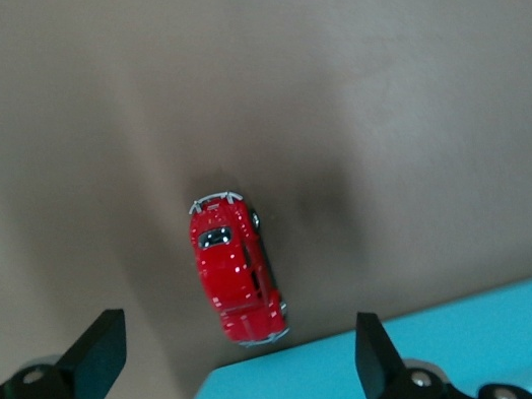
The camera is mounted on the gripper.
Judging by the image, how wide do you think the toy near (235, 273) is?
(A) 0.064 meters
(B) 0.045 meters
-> (B) 0.045 meters
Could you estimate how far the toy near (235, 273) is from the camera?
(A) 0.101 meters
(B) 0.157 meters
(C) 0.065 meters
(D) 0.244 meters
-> (D) 0.244 meters
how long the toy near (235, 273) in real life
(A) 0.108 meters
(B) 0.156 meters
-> (A) 0.108 meters
